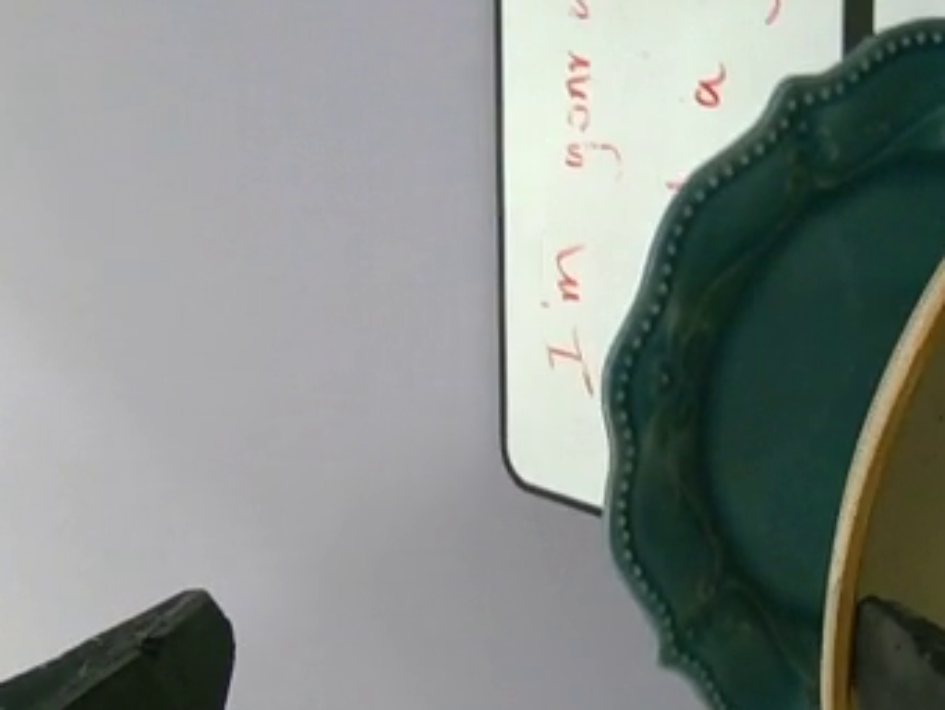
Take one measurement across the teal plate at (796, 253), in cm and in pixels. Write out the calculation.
Real size ≈ 16.9 cm
Edge pixels: (668, 664), (920, 24)
Size in the image = √((920 − 668)² + (664 − 24)²) = 688 px
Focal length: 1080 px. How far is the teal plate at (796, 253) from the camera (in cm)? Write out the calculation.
Depth = focal length × real size ÷ size in the image = 1080 × 16.9 ÷ 688 = 26.5 cm
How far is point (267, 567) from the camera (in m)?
0.63
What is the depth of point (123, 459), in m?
0.60
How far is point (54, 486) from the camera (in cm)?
59.5
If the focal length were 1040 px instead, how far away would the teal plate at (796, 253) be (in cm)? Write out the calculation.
Depth = focal length × real size ÷ size in the image = 1040 × 16.9 ÷ 688 = 25.5 cm
